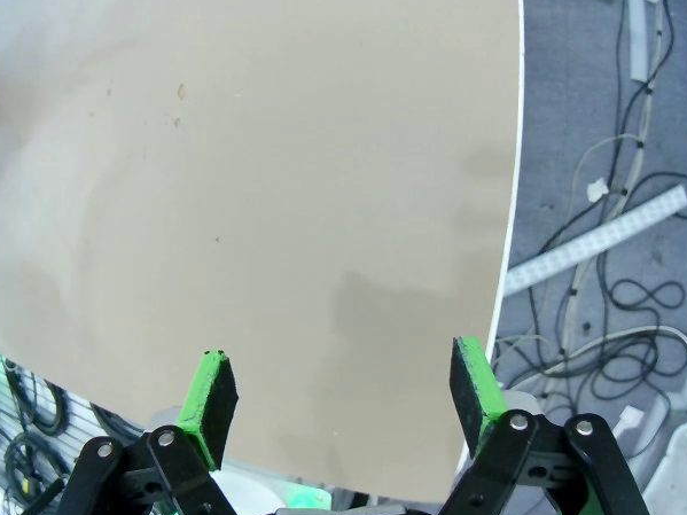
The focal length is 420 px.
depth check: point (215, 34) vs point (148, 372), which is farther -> Point (148, 372)
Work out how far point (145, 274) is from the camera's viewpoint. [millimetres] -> 300 millimetres
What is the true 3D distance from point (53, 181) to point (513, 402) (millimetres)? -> 390 millimetres
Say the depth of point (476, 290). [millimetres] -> 243 millimetres
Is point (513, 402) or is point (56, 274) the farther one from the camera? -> Point (56, 274)
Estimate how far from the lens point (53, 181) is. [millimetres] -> 311 millimetres
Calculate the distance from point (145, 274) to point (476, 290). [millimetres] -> 242 millimetres
